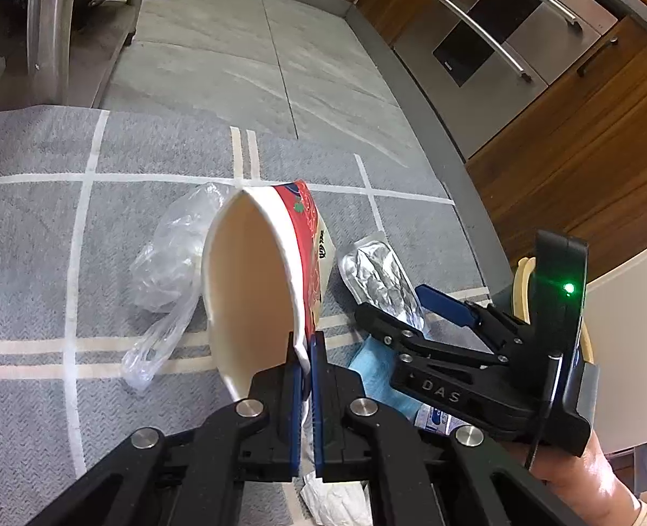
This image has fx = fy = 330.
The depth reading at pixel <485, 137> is 0.738 meters.
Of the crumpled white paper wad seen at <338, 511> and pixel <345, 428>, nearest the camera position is pixel <345, 428>.
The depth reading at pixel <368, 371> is 0.209 meters.
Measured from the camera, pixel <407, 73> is 0.981 meters away.
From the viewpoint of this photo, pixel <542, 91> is 0.579 meters away.
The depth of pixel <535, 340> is 0.135 meters.
